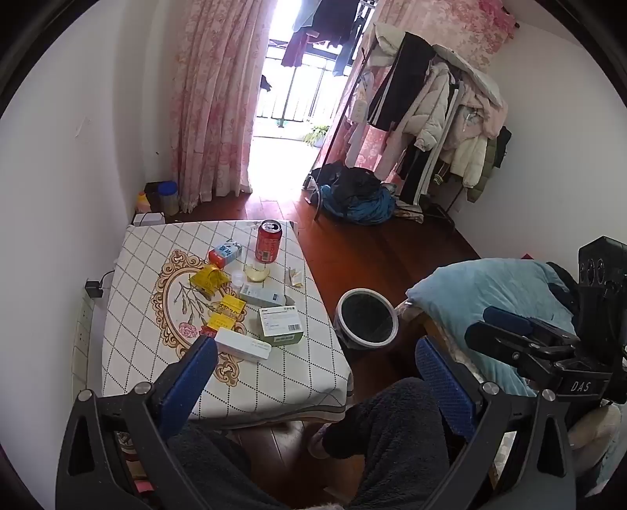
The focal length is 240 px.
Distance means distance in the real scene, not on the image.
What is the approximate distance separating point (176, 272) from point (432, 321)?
2.827ft

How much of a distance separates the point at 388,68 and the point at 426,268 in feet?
4.64

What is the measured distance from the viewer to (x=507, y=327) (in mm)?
180

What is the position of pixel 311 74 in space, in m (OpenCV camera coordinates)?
(-0.069, -2.375, 2.304)

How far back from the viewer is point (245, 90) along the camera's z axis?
106.9 cm

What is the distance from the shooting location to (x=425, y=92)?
42.69 inches

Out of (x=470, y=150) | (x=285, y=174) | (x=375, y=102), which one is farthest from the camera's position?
(x=285, y=174)

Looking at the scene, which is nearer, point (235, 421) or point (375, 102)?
point (235, 421)

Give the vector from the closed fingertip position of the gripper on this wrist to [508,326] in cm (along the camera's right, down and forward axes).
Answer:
(19.1, 2.5, 4.9)

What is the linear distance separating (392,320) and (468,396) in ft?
2.87

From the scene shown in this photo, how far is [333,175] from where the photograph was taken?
161.9 cm

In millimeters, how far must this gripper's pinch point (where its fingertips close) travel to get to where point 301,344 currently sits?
433

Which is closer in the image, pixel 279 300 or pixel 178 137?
pixel 279 300

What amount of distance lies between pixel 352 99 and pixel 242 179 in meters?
0.91

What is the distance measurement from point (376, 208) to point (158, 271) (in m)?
1.46

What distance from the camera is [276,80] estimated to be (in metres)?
2.25

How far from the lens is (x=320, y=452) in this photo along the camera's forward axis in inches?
25.51

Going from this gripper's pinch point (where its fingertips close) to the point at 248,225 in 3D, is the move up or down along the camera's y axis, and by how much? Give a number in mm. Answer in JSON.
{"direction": "up", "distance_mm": 168}

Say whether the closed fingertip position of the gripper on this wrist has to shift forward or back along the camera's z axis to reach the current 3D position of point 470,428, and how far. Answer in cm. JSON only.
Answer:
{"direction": "back", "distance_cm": 6.8}

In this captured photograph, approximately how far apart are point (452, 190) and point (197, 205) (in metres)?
2.27

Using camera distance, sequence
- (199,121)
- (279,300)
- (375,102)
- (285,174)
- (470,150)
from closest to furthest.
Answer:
(279,300) → (199,121) → (375,102) → (470,150) → (285,174)

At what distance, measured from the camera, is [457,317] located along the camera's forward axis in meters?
0.64

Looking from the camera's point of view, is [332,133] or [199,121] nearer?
[199,121]

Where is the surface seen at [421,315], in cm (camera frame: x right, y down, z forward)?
(40.2, 19.0, 85.4)

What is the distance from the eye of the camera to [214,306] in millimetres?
534

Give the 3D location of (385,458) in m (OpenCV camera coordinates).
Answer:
(0.131, 0.366, 0.337)

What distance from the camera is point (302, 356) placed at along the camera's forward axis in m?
0.52
